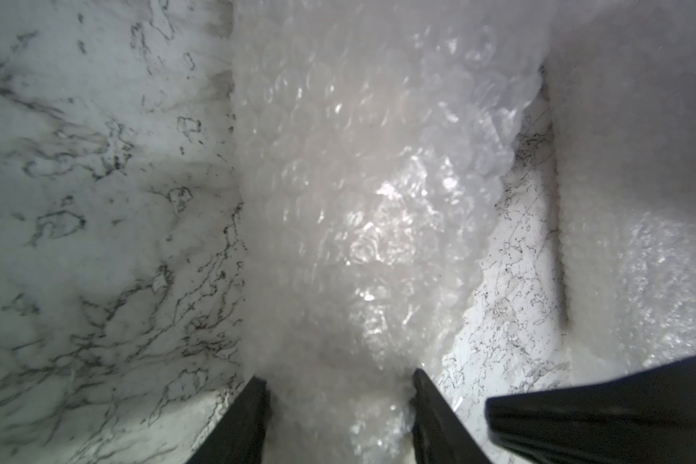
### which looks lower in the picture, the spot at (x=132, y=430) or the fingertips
the spot at (x=132, y=430)

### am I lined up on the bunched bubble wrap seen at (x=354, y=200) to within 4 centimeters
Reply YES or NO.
NO

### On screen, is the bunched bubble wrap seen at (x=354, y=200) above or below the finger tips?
above

